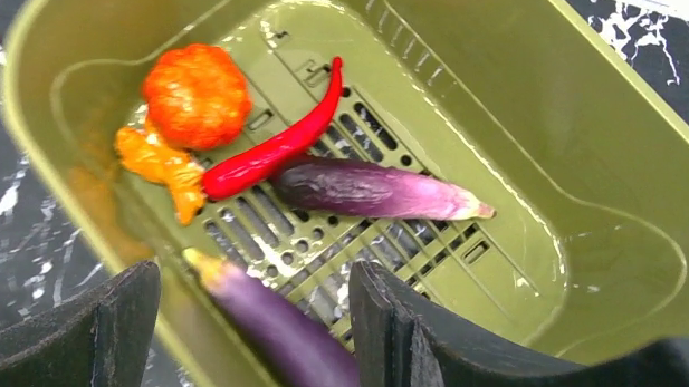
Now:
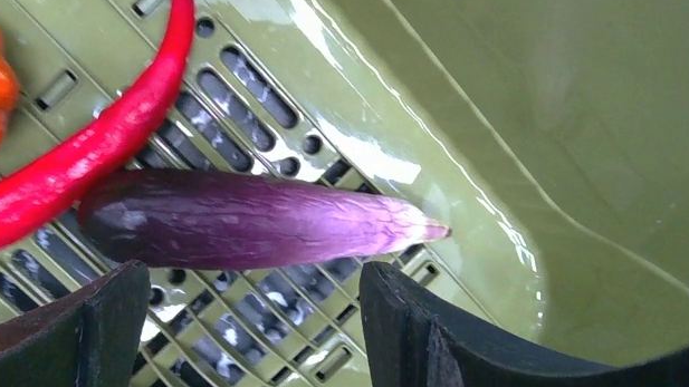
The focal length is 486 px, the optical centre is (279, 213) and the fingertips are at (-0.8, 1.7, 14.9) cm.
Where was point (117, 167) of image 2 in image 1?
[295, 156]
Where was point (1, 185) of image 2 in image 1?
[233, 159]
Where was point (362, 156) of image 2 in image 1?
[437, 169]
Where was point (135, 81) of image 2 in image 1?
[303, 117]
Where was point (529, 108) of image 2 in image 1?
[546, 144]
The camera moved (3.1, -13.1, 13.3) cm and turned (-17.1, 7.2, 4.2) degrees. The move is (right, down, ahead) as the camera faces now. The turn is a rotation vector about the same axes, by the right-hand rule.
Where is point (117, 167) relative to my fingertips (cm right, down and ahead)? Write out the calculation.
In image 1: (295, 156)
Lens distortion: small
Corrected for the turn = (295, 156) rotated by (17.1, -7.2, -4.2) degrees = (222, -1)
Shift in y = -1 - 167 = -168 px
Pixels from centre = -1 - 213 = -214 px
Depth = (focal length * move down - pixels from centre * move ahead) / shift = (486 * (-13.1) - (-214) * 13.3) / (-168) = (-6366.6 - (-2846.2)) / (-168) = -3520.4 / (-168) = 21.0 cm
Right of the camera = (x - centre x) * depth / focal length = (117 - 279) * 21.0 / 486 = -7.0 cm
Down from the camera = (y - centre y) * depth / focal length = (167 - 213) * 21.0 / 486 = -2.0 cm
Offset = (right, down, depth) - fingertips = (-7.0, -2.0, 21.0) - (-0.8, 1.7, 14.9) = (-6.2, -3.7, 6.1) cm
Is that point where the fingertips would close? no
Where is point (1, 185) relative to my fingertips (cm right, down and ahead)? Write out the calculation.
In image 1: (233, 159)
Lens distortion: small
Corrected for the turn = (233, 159) rotated by (17.1, -7.2, -4.2) degrees = (153, 6)
Shift in y = 6 - 185 = -179 px
Pixels from centre = 6 - 213 = -207 px
Depth = (focal length * move down - pixels from centre * move ahead) / shift = (486 * (-13.1) - (-207) * 13.3) / (-179) = (-6366.6 - (-2753.1)) / (-179) = -3613.5 / (-179) = 20.2 cm
Right of the camera = (x - centre x) * depth / focal length = (1 - 279) * 20.2 / 486 = -11.6 cm
Down from the camera = (y - centre y) * depth / focal length = (185 - 213) * 20.2 / 486 = -1.2 cm
Offset = (right, down, depth) - fingertips = (-11.6, -1.2, 20.2) - (-0.8, 1.7, 14.9) = (-10.8, -2.9, 5.3) cm
Is that point where the fingertips would close? no
